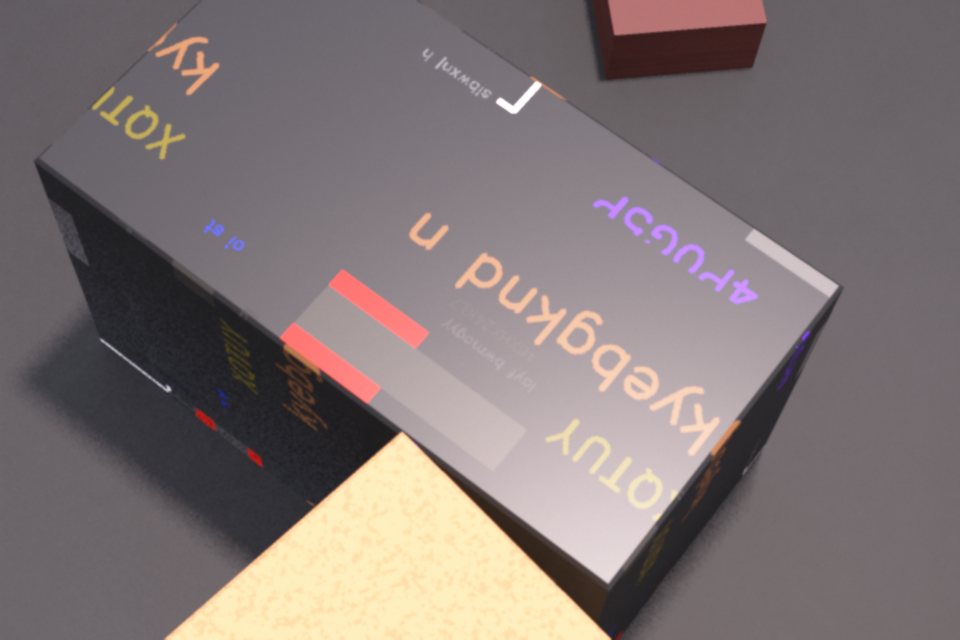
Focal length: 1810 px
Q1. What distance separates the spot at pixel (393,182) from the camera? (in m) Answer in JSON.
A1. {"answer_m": 0.319}

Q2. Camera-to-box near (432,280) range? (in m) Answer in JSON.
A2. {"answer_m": 0.311}

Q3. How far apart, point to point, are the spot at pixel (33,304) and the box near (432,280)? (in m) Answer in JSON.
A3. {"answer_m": 0.123}

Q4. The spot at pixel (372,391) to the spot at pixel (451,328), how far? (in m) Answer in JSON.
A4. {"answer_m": 0.018}

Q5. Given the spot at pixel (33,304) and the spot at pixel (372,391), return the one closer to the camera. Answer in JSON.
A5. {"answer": "spot at pixel (372,391)"}

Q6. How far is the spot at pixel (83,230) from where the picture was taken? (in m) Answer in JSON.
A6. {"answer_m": 0.332}

